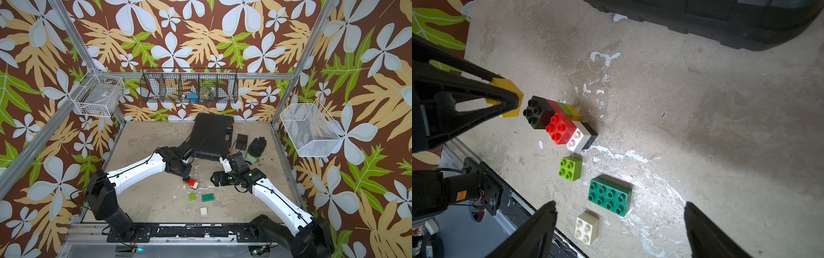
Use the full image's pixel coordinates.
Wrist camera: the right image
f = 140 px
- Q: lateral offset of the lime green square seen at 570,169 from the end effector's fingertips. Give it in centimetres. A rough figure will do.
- Laterally, the lime green square seen at 570,169 lies away from the gripper tips by 8 cm left.
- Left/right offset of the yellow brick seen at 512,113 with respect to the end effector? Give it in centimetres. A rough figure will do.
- The left/right gap between the gripper fingers and the yellow brick seen at 512,113 measures 13 cm left.
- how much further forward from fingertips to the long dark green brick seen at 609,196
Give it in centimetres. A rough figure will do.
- Along where the gripper points, the separation between its tips and the long dark green brick seen at 609,196 is 8 cm.
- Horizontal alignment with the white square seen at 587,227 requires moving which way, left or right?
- The side of the gripper that the white square seen at 587,227 is on is the left.
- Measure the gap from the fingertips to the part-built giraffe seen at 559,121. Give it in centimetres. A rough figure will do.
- Straight-line range from the fingertips to the part-built giraffe seen at 559,121: 15 cm.
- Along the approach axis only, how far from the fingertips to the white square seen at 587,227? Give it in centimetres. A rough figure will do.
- The white square seen at 587,227 lies ahead of the gripper tips, along the gripper axis, by 7 cm.
